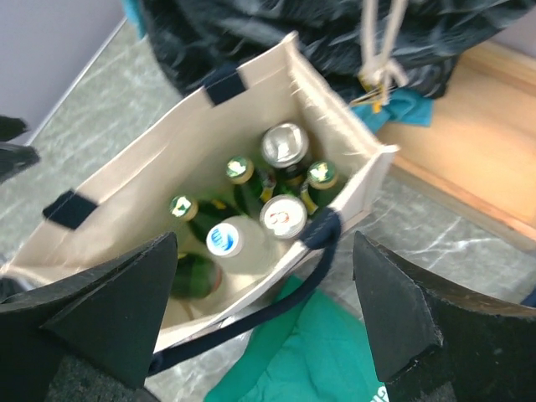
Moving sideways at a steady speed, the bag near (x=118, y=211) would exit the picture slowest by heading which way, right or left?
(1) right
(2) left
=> 1
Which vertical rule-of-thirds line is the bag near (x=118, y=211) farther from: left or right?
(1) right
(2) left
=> 1
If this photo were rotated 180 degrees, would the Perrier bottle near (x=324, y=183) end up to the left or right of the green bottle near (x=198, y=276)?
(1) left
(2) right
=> 1
